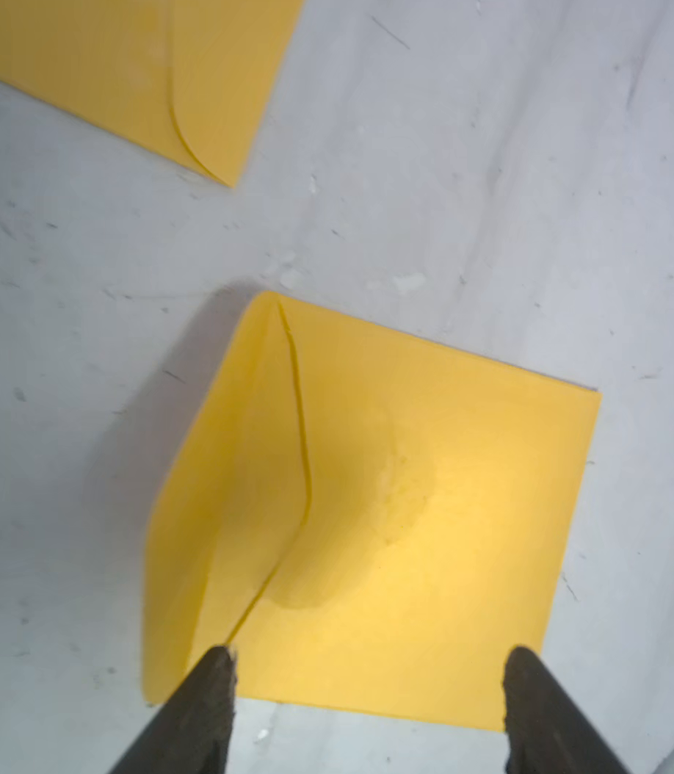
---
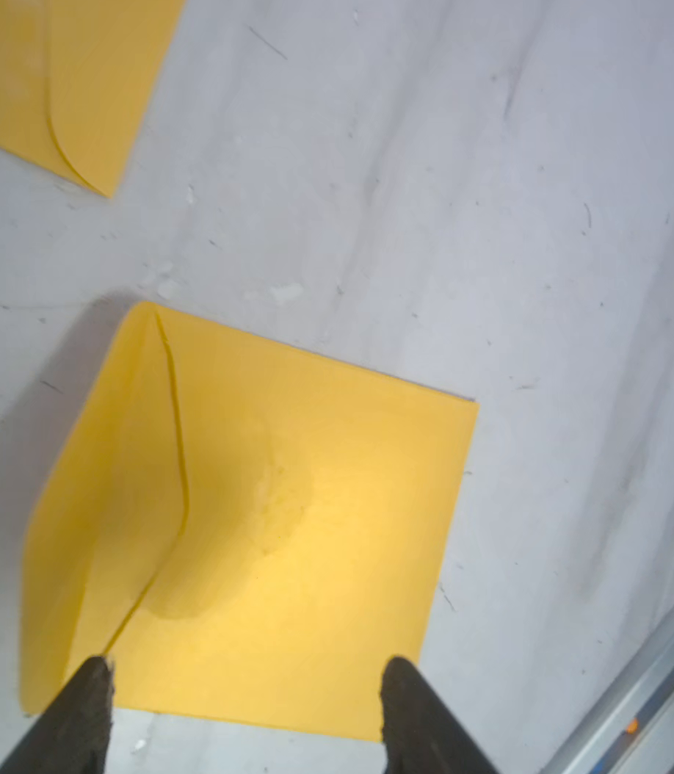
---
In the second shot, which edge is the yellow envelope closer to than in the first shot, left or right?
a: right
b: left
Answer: b
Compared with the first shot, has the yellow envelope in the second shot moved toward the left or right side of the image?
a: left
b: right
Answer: a
